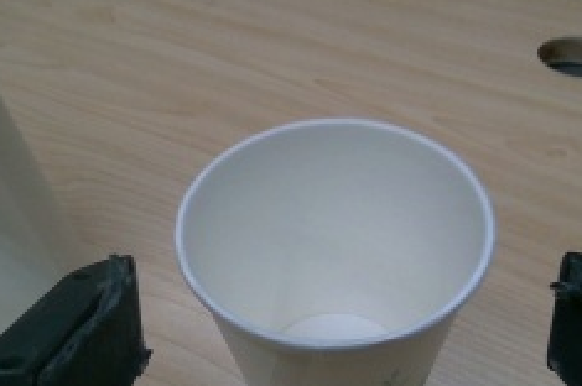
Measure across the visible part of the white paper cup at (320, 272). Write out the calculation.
Physical size ≈ 6.6 cm
Endpoints: (182, 201), (443, 336)
Size in pixels = √((443 − 182)² + (336 − 201)²) = 294 px
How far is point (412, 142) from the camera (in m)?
0.136
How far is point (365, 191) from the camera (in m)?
0.153
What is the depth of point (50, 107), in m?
0.311
